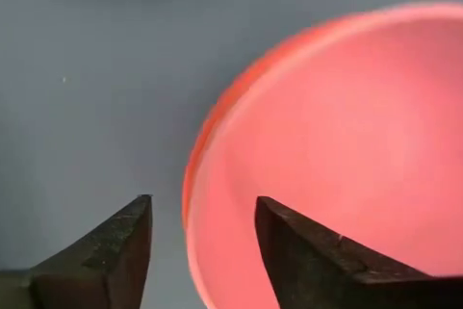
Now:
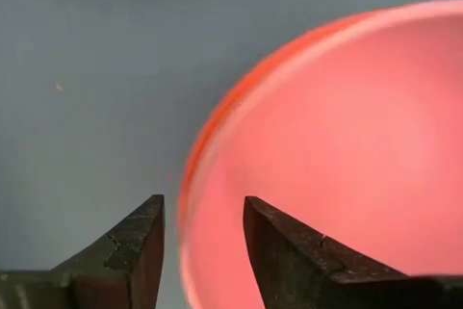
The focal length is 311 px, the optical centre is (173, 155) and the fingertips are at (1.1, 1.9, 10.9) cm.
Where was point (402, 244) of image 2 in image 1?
[394, 238]
